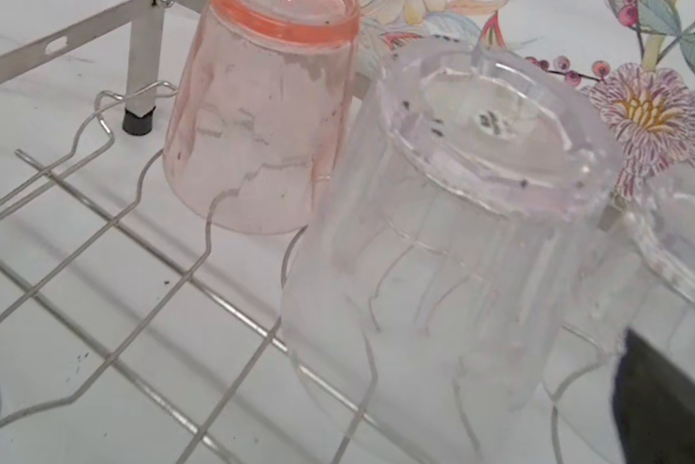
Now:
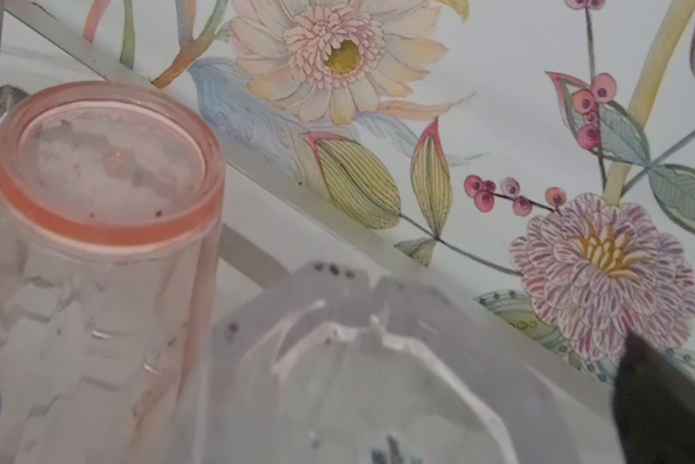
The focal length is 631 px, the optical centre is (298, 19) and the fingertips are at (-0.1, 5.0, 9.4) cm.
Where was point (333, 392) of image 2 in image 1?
[452, 97]
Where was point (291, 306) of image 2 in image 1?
[420, 54]
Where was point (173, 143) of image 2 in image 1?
out of view
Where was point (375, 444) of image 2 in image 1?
[480, 113]
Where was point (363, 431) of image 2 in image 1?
[471, 108]
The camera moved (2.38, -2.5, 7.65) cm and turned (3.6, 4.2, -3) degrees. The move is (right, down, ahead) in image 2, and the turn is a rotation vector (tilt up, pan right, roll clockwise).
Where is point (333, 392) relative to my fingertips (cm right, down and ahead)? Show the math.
In image 1: (452, 97)
Lens distortion: small
Without the rotation = (452, 97) rotated by (-3.6, -4.2, 3) degrees = (400, 143)
Disparity in y = 143 - 392 = -249 px
Pixels from centre = 143 - 19 = 124 px
Depth = (focal length * move down - pixels from centre * move ahead) / disparity = (631 * (-2.5) - 124 * 7.65) / (-249) = (-1577.5 - 948.6) / (-249) = -2526.1 / (-249) = 10.1 cm
Right of the camera ~ 0.6 cm
Down from the camera ~ 5.6 cm
From the fingertips = (right, down, depth) - fingertips = (0.6, 5.6, 10.1) - (-0.1, 5.0, 9.4) = (0.7, 0.6, 0.7) cm
Between the fingers? yes
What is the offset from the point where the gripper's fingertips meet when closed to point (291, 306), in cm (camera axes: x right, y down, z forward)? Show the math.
In image 1: (420, 54)
Lens distortion: small
Without the rotation = (420, 54) rotated by (-3.6, -4.2, 3) degrees = (370, 98)
Disparity in y = 98 - 306 = -208 px
Pixels from centre = 98 - 19 = 79 px
Depth = (focal length * move down - pixels from centre * move ahead) / disparity = (631 * (-2.5) - 79 * 7.65) / (-208) = (-1577.5 - 604.35) / (-208) = -2181.85 / (-208) = 10.5 cm
Right of the camera ~ -0.1 cm
Down from the camera ~ 4.5 cm
From the fingertips = (right, down, depth) - fingertips = (-0.1, 4.5, 10.5) - (-0.1, 5.0, 9.4) = (0.0, -0.5, 1.1) cm
Between the fingers? maybe
